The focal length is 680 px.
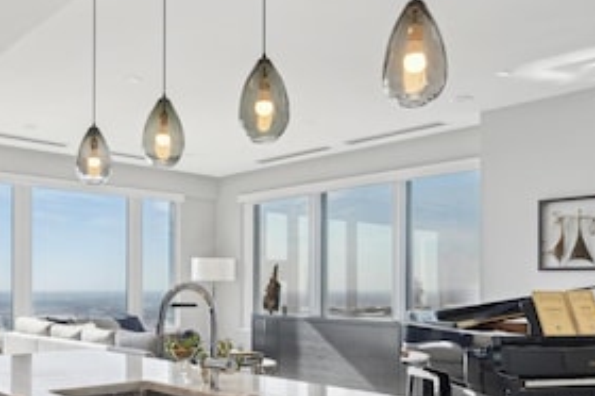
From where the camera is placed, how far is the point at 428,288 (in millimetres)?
7089

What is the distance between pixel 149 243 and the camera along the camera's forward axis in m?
8.86

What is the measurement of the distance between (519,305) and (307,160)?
14.5 feet

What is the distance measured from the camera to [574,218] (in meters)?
5.34

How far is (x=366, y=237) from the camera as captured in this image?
782cm

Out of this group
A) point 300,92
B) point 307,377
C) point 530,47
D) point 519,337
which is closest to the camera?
point 519,337

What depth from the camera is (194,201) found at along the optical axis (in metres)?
9.33

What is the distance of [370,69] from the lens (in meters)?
4.88

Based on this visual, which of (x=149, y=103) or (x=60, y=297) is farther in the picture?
(x=60, y=297)

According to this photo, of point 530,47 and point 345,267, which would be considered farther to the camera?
point 345,267

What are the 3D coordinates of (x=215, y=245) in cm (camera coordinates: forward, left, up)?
(949, 117, -69)

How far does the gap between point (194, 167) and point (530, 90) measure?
4.58 metres

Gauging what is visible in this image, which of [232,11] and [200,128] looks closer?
[232,11]

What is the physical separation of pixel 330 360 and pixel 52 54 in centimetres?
445

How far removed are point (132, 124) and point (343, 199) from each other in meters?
2.77

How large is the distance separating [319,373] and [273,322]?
38.4 inches

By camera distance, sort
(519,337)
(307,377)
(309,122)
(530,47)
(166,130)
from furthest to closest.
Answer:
(307,377), (309,122), (530,47), (519,337), (166,130)

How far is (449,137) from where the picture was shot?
696 cm

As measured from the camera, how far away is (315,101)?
224 inches

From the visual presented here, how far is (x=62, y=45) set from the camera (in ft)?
14.3

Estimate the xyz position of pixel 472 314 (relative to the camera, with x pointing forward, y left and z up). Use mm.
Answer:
(4490, -1145, -775)

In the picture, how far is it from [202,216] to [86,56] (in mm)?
5024

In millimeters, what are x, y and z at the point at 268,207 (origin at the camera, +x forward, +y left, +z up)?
(9048, 399, -153)
